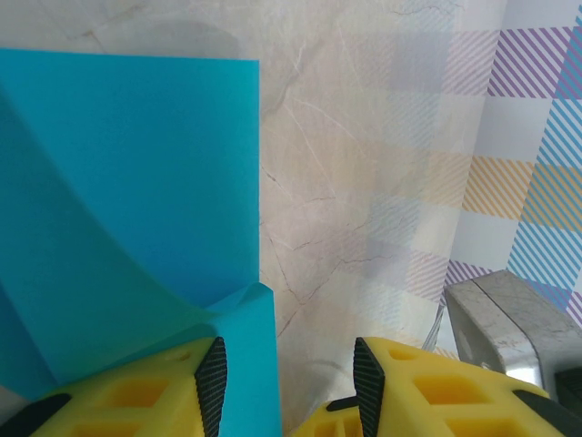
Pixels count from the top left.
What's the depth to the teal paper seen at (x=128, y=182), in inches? The teal paper seen at (x=128, y=182) sits about 2.6 inches away.
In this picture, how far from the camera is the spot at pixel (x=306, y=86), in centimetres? Roughly 11.1 centimetres.
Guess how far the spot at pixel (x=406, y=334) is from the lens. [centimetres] Roughly 36.6 centimetres from the viewpoint.
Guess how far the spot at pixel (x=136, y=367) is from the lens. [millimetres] Approximately 72 millimetres.
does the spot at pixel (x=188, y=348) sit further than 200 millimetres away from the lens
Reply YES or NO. NO.
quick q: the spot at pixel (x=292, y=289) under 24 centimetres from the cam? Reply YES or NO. YES.
